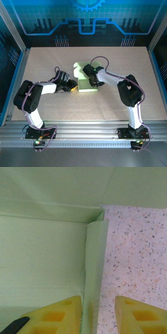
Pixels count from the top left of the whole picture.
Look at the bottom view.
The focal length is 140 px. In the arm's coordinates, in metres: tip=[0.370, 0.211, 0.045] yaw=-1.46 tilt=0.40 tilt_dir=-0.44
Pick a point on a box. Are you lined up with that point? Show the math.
Box: at (33, 257)
Spot straight below the gripper: (95, 297)
Error right in the image ≈ -0.046 m
Error up in the image ≈ 0.028 m
Image right, in the arm's axes = (cos(yaw), sin(yaw)) = (cos(-1.46), sin(-1.46)) = (0.111, -0.994)
Image up, in the arm's axes = (-sin(yaw), cos(yaw)) = (0.994, 0.111)
Move = error right × image right + error up × image up = -0.046 × (0.111, -0.994) + 0.028 × (0.994, 0.111) = (0.023, 0.049) m
Goal = tip + move = (0.370, 0.211) + (0.023, 0.049) = (0.393, 0.260) m
Distance to move = √(0.023² + 0.049²) = 0.054 m
Lined up (within 0.02 m)? 0.054 ≥ 0.02, so no
